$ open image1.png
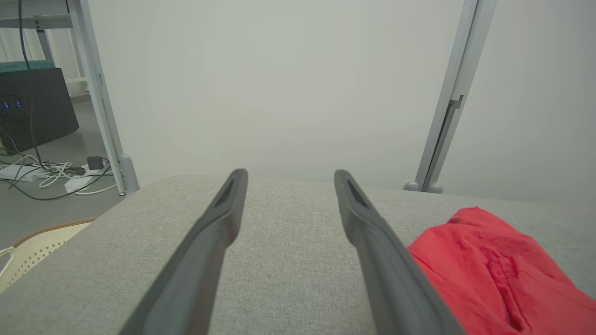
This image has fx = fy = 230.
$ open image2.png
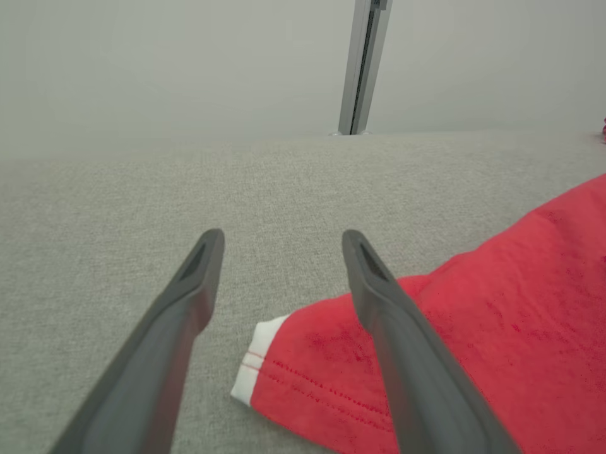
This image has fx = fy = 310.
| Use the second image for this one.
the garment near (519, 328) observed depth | 14.4 cm. |
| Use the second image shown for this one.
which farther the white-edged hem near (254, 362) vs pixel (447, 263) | Pixel (447, 263). |
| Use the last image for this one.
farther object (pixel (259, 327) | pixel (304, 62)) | Pixel (304, 62). |
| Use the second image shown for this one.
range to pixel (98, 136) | 58.0 cm. |
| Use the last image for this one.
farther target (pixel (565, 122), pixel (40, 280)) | Pixel (565, 122). |
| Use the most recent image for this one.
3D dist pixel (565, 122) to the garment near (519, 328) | 88.9 cm. |
